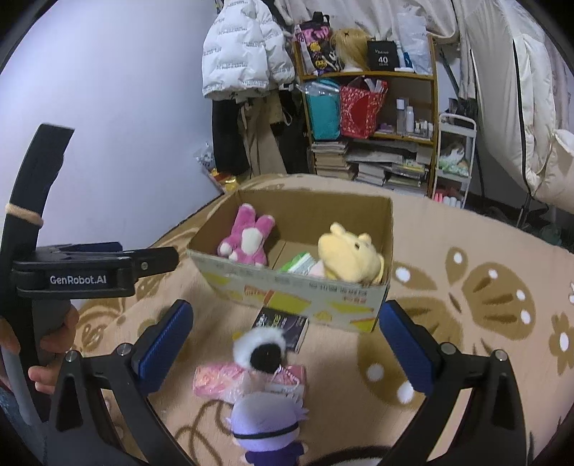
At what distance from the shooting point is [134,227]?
1.046 m

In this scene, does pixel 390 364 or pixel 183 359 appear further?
pixel 183 359

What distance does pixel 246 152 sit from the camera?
1181 millimetres

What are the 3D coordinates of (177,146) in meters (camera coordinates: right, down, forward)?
(-0.631, -0.530, 1.097)

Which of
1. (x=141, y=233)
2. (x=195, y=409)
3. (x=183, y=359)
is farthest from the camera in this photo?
(x=141, y=233)

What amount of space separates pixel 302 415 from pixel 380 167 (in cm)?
115.5

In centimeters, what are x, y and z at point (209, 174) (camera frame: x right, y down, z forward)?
(-46.0, -38.1, 124.3)

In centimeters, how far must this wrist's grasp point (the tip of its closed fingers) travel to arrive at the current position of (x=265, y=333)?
12.7

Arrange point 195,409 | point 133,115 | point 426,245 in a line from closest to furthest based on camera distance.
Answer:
point 195,409 → point 426,245 → point 133,115

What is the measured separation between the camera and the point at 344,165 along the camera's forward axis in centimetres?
112.8

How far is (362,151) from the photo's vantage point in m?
1.085

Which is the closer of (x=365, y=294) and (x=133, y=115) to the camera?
(x=365, y=294)

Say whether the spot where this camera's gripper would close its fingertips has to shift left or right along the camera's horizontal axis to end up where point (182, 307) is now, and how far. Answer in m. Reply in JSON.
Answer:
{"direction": "left", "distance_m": 0.050}

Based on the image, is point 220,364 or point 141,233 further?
point 141,233

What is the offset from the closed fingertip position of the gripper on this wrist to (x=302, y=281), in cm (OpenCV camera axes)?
(1.5, 0.5, 7.9)

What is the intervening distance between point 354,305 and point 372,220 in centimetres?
13.7

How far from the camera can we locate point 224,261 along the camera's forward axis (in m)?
0.235

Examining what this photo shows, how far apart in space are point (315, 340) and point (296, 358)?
0.034 metres

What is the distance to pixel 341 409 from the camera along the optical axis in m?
0.182

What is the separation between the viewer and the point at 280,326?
0.846ft

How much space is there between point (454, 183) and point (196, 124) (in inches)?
60.53

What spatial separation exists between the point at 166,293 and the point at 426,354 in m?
0.402

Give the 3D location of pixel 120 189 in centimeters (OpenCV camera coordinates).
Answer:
(-88.4, -25.6, 91.4)

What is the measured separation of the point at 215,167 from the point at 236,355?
46.40 inches

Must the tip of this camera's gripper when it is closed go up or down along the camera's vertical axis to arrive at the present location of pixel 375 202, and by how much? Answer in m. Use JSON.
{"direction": "up", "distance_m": 0.084}

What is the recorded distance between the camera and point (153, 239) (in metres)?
1.165

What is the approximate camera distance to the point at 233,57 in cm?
68.7
